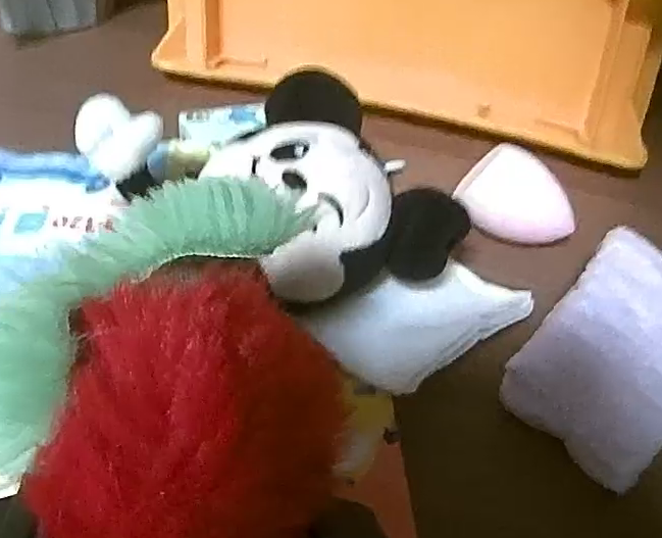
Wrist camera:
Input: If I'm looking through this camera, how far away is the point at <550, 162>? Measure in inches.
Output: 12.6
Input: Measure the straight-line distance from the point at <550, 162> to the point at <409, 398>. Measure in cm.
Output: 18.6
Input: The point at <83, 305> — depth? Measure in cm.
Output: 9.8
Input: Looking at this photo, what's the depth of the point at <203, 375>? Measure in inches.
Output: 3.6
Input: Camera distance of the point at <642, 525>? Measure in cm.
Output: 16.5
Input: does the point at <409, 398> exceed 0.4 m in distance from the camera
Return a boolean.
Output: False
